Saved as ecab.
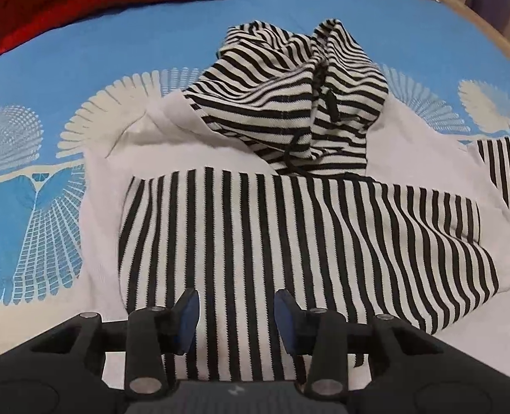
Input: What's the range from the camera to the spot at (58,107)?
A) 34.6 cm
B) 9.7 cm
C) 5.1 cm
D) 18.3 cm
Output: A)
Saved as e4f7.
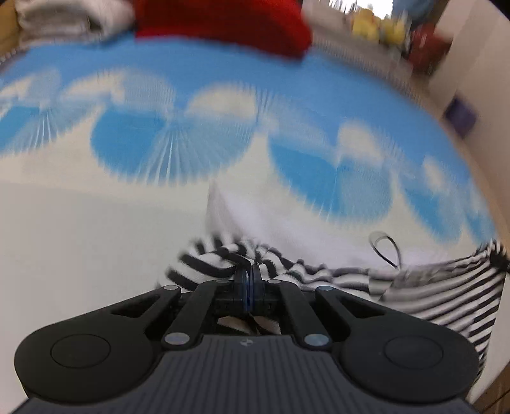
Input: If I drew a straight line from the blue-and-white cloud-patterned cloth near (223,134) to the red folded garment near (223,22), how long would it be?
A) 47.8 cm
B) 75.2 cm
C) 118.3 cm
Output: A)
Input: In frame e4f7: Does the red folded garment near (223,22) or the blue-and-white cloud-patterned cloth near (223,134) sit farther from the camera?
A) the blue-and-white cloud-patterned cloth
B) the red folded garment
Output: B)
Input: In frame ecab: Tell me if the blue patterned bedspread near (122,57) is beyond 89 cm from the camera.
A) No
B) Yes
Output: A)
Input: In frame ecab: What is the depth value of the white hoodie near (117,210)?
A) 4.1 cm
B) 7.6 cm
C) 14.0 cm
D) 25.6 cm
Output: D)
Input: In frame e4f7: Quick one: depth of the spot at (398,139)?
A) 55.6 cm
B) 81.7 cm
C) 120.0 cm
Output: A)
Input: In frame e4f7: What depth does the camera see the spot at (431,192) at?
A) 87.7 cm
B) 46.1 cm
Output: B)
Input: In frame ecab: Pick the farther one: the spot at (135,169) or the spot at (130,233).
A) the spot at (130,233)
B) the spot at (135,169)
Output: B)
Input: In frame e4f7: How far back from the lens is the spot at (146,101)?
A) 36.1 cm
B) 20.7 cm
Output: A)
